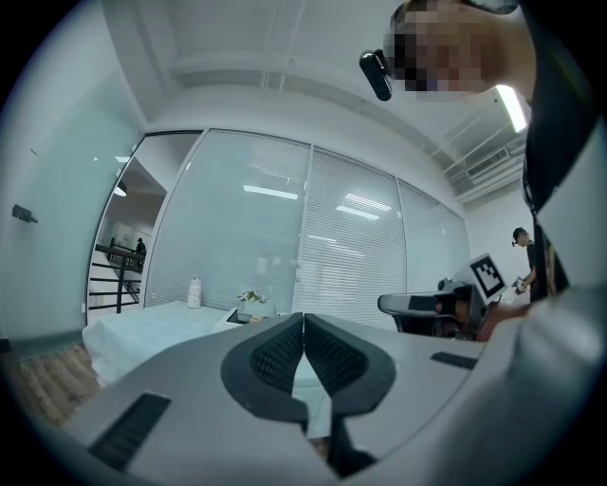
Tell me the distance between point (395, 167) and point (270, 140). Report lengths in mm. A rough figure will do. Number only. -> 1584
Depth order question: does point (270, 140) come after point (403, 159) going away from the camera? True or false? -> False.
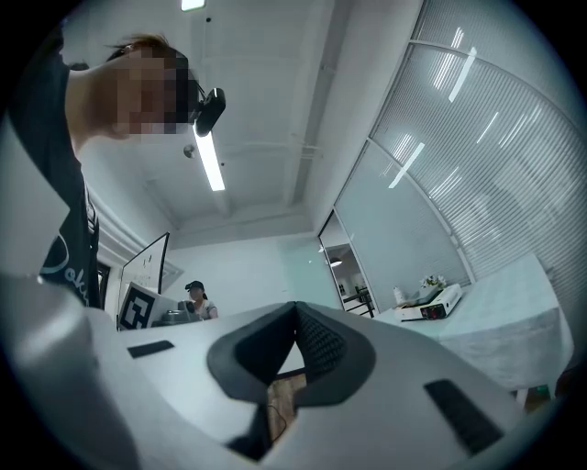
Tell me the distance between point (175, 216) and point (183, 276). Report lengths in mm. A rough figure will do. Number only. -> 1509
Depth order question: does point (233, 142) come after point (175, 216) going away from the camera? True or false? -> False.
